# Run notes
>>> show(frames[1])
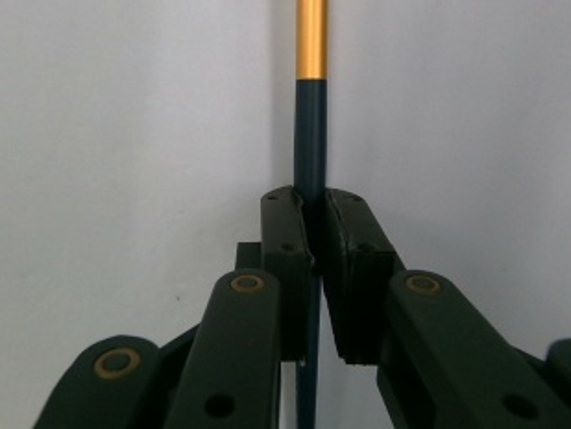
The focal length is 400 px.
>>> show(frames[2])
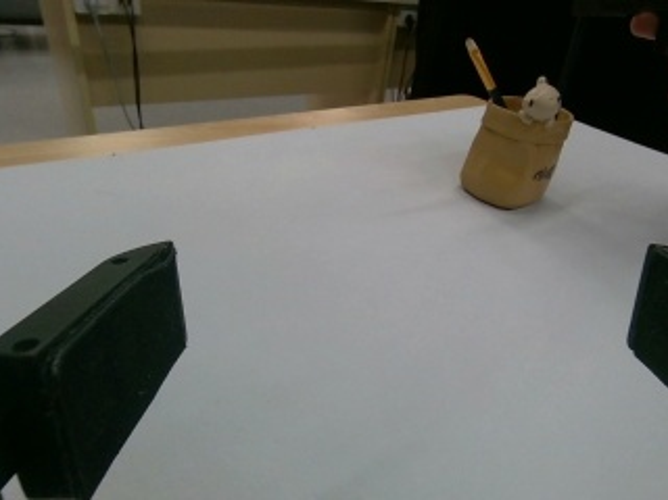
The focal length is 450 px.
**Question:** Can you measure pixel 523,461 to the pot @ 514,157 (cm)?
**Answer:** 24.5 centimeters

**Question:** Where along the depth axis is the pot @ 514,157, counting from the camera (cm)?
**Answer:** 35.5 centimeters

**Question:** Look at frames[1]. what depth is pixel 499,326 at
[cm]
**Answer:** 12.2 centimeters

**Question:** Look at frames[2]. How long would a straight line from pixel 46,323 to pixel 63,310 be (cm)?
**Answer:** 0.3 centimeters

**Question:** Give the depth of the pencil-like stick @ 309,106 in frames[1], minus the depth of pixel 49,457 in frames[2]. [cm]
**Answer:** 4.0 centimeters

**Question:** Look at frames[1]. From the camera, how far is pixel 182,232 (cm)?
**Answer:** 11.5 centimeters

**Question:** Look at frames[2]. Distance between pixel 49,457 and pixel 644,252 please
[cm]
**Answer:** 40.5 centimeters

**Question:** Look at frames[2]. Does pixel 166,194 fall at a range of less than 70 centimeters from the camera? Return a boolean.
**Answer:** True

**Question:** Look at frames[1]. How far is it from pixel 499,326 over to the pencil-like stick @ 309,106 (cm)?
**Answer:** 8.7 centimeters

